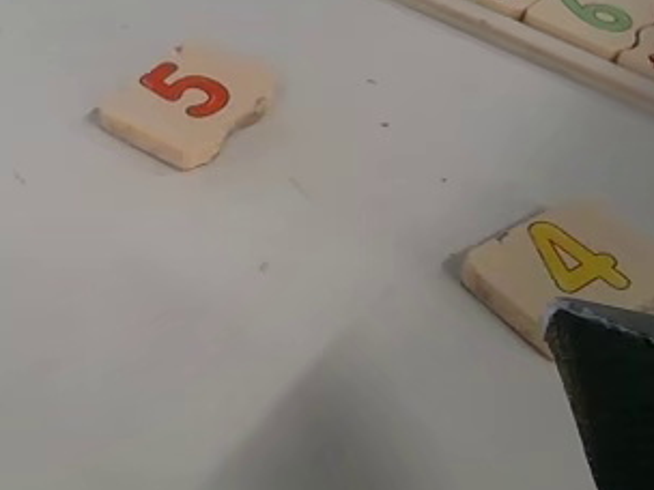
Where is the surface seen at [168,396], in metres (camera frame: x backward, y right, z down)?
(-0.137, -0.026, 0.025)

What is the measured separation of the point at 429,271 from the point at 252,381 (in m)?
0.046

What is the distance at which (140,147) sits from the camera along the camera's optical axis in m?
0.180

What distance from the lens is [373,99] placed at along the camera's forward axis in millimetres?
210

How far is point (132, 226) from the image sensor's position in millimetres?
164

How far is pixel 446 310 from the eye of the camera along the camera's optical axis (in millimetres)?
165

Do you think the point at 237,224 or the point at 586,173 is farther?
the point at 586,173

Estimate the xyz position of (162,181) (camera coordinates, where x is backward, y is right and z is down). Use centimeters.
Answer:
(-17.5, -3.4, -1.3)

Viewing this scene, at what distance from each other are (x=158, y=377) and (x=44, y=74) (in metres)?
0.092

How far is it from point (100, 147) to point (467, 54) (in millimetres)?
106

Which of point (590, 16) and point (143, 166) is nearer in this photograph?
point (143, 166)

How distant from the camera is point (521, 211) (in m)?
0.191

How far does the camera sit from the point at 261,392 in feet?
0.465

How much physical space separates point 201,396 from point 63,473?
1.03 inches

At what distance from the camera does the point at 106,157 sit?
0.177 m

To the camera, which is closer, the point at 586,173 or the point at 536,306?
the point at 536,306

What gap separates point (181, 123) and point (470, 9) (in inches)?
4.07

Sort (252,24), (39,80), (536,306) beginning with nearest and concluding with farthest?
1. (536,306)
2. (39,80)
3. (252,24)

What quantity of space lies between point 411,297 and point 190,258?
0.140 feet

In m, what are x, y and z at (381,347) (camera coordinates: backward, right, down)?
(-0.155, 0.009, 0.018)

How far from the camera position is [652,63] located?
9.31 inches

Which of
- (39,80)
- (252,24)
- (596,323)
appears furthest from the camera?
(252,24)

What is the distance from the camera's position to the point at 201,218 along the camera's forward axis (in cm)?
16.9
